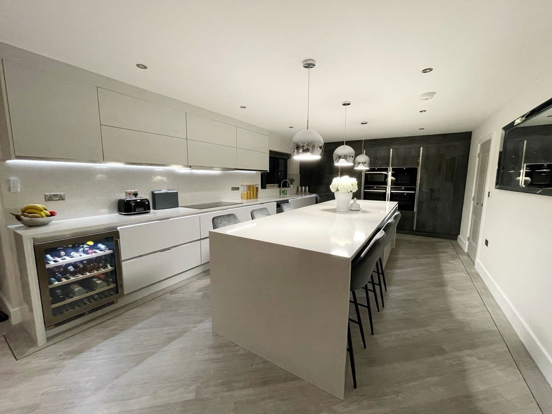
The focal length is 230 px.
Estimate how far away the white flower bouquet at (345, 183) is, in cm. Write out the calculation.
Endpoints: (329, 185), (357, 186)
Physical size ≈ 36.0 cm
Size in pixels = √((357 - 329)² + (186 - 185)²) = 28 px
Depth = focal length × physical size / size in pixels = 230 × 36.0 / 28 = 295.7 cm
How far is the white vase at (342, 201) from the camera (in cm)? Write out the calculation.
Endpoints: (343, 192), (343, 212)
Physical size ≈ 26.2 cm
Size in pixels = 212 - 192 = 20 px
Depth = focal length × physical size / size in pixels = 230 × 26.2 / 20 = 301.3 cm
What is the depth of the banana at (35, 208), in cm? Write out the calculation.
Endpoints: (20, 209), (47, 208)
Physical size ≈ 22.2 cm
Size in pixels = √((47 - 20)² + (209 - 208)²) = 27 px
Depth = focal length × physical size / size in pixels = 230 × 22.2 / 27 = 189.1 cm
